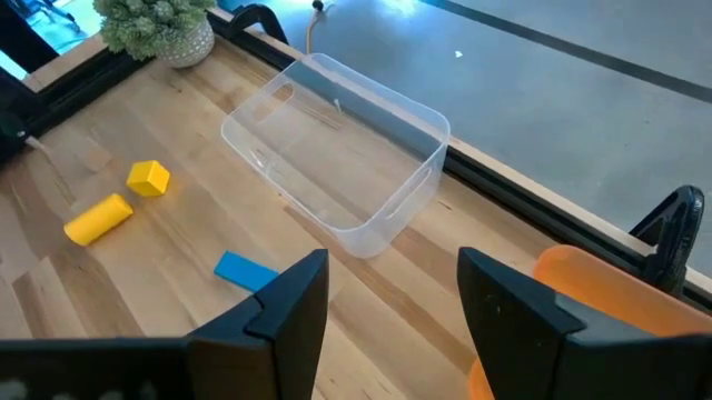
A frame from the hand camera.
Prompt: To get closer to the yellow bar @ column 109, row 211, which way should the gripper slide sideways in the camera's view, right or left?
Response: Left.

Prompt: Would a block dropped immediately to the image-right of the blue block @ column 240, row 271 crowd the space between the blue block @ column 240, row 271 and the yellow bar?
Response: No.

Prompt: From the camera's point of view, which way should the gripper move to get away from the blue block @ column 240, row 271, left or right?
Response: Right.

